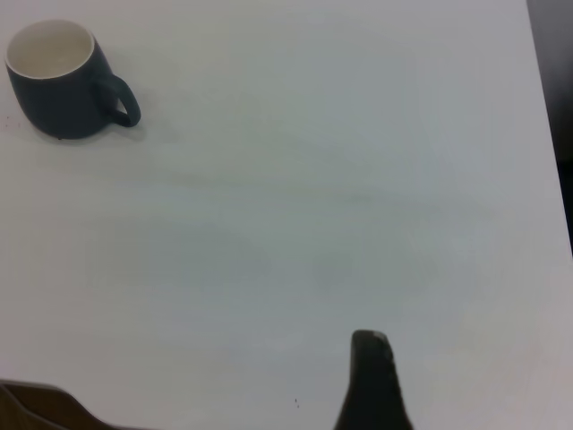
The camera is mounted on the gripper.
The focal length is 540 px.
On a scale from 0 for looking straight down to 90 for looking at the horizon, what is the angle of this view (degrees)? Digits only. 30
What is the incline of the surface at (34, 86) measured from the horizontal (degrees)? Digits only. 87
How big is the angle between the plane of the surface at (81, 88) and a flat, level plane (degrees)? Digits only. 89
